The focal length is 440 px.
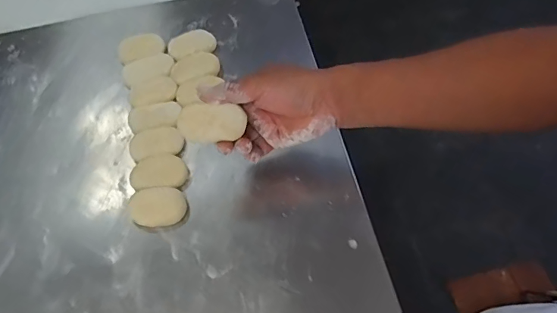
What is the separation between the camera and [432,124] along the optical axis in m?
0.44

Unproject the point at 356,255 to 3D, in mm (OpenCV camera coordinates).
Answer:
(86, 109, 482)

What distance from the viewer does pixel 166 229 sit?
19.84 inches

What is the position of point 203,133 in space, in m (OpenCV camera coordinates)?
(-0.076, -0.023, 0.444)

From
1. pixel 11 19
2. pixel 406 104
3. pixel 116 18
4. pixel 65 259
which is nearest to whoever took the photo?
pixel 406 104

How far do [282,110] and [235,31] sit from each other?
0.27m

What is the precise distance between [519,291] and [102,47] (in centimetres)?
70.6

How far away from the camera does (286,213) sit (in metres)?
0.51

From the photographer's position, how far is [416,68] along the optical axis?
0.42 meters

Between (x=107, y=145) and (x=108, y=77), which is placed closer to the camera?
(x=107, y=145)

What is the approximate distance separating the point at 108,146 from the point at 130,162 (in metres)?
0.04

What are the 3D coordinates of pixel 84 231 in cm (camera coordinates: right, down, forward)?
(-22.4, 8.6, 50.4)

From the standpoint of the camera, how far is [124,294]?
1.544 feet

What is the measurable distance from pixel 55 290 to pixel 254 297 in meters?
0.22

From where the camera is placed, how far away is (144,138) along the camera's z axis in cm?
55.0

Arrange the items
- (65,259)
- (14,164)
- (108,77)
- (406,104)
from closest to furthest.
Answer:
(406,104)
(65,259)
(14,164)
(108,77)

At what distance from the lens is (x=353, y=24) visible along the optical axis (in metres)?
2.18

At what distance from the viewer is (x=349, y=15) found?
7.060 feet

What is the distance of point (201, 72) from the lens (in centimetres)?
60.0

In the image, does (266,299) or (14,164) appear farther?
(14,164)

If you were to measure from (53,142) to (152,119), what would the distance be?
13.2 centimetres

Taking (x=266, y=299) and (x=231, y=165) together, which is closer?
(x=266, y=299)

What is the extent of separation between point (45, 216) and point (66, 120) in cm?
13.9
